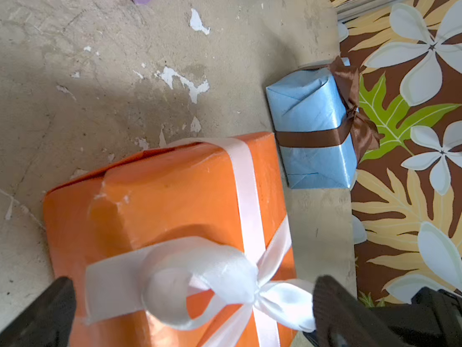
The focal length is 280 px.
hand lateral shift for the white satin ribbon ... Left by 1.8 cm.
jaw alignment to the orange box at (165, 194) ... Left by 1.4 cm / up by 1.2 cm.
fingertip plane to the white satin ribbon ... 0.7 cm.
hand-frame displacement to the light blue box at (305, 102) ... Right by 12.7 cm / down by 3.2 cm / forward by 25.2 cm.
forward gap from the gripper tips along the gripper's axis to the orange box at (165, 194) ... 3.4 cm.
